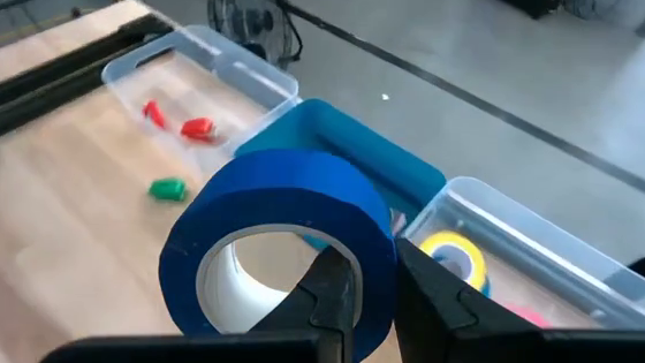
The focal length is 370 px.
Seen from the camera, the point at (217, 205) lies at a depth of 0.3ft.
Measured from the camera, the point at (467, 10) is 7.7ft away.
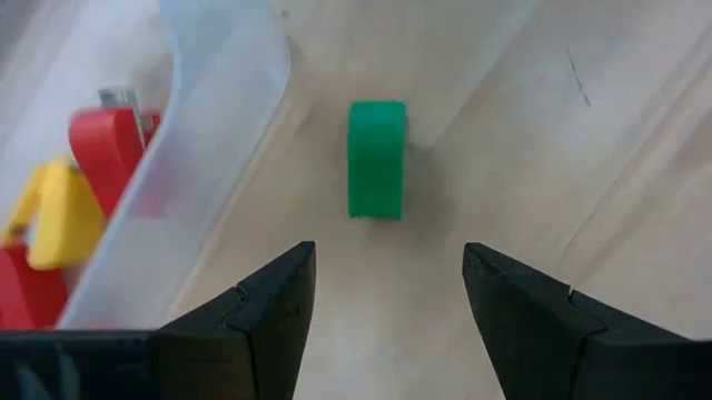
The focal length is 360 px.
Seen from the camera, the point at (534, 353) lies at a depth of 0.2ft.
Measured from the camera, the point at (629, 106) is 0.4ft away.
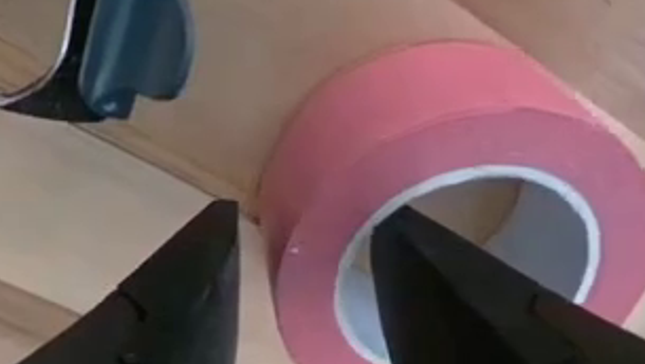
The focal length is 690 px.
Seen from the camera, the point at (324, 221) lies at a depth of 0.3ft.
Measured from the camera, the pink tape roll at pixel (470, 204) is 0.4ft away.
